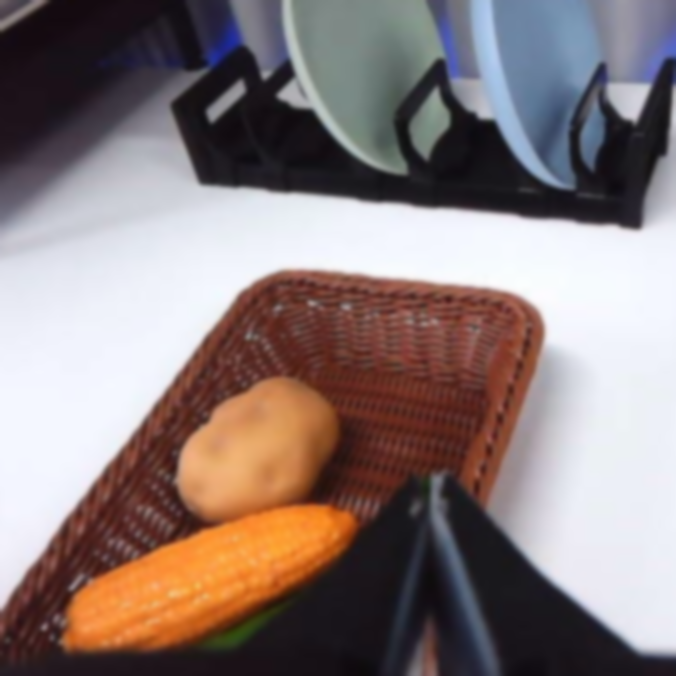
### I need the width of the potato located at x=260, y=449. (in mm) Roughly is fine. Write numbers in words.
Eighty-four millimetres.

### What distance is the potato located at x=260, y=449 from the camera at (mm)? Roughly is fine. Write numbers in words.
Three hundred ninety-one millimetres.

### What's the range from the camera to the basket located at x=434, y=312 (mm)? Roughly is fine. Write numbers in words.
Four hundred sixty-nine millimetres.

